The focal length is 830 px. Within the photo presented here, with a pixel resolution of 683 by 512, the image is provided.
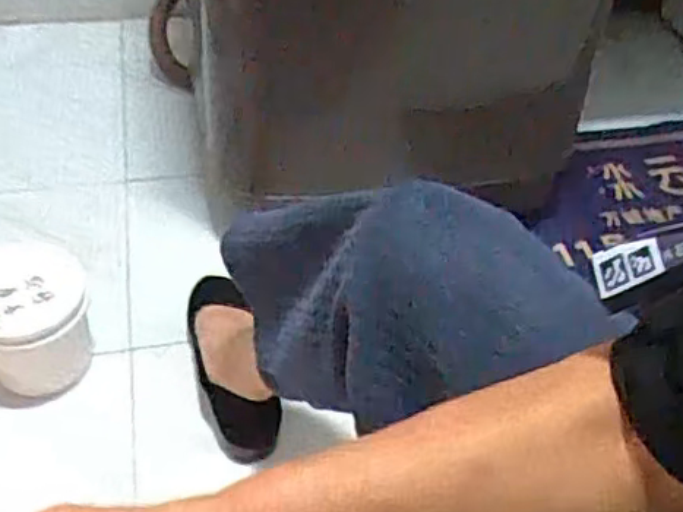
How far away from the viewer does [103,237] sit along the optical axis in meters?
1.106

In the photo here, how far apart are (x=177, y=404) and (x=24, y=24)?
0.847 metres

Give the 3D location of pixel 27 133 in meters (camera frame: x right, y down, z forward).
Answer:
(-0.470, -0.184, 1.266)

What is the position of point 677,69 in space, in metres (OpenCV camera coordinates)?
(0.566, -0.314, 1.371)

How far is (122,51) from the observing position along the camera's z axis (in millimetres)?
1336

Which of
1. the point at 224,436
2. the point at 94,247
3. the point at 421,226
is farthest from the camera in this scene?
the point at 94,247

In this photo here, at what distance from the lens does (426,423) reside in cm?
42.1

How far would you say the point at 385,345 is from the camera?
541 millimetres

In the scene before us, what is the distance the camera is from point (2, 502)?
857mm

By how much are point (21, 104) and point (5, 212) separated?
0.279m

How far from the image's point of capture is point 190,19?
4.350 ft

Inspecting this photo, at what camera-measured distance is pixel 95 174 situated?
3.902 ft

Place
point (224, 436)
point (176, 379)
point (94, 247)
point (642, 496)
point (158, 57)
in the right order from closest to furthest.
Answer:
1. point (642, 496)
2. point (224, 436)
3. point (176, 379)
4. point (94, 247)
5. point (158, 57)

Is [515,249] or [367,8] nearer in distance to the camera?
[515,249]

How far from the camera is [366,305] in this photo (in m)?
0.532

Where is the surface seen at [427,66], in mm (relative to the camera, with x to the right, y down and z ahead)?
(124, -271, 1182)

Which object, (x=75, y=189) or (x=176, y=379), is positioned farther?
(x=75, y=189)

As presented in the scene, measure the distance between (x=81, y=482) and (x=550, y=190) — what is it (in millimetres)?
721

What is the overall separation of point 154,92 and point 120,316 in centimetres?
42.7

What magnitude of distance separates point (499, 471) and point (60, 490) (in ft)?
2.040

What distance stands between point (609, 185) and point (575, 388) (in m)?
0.881

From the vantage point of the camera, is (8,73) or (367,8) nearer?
(367,8)

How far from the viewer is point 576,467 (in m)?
0.404
